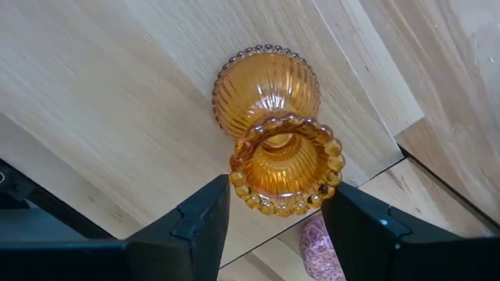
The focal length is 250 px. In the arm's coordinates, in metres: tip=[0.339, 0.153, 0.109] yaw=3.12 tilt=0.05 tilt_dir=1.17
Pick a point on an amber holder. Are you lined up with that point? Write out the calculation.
Amber holder: pixel (287, 161)
Going straight down, the gripper lands at: (279, 183)
Error right in the image ≈ 0.003 m
Error up in the image ≈ 0.012 m
Image right, in the arm's axes = (cos(yaw), sin(yaw)) = (cos(3.12), sin(3.12)) = (-1.000, 0.022)
Image up, in the arm's axes = (-sin(yaw), cos(yaw)) = (-0.022, -1.000)
Move = error right · image right + error up · image up = 0.003 · (-1.000, 0.022) + 0.012 · (-0.022, -1.000) = (-0.003, -0.012) m
Goal = tip + move = (0.339, 0.153) + (-0.003, -0.012) = (0.336, 0.141) m
Distance to move = √((-0.003)² + (-0.012)²) = 0.012 m
Lined up (within 0.02 m)? 0.012 < 0.02, so yes
